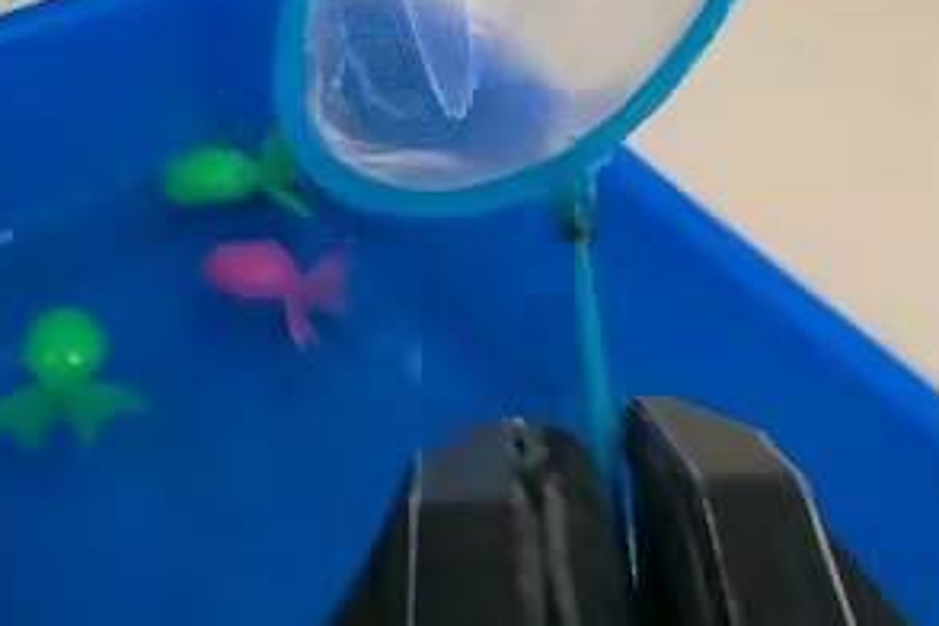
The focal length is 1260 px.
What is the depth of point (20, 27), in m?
0.276
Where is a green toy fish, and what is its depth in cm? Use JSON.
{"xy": [209, 177], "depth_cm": 31.1}
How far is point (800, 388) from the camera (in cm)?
24.5
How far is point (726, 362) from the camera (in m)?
0.255
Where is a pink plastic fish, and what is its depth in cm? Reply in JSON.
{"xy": [250, 269], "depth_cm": 30.0}
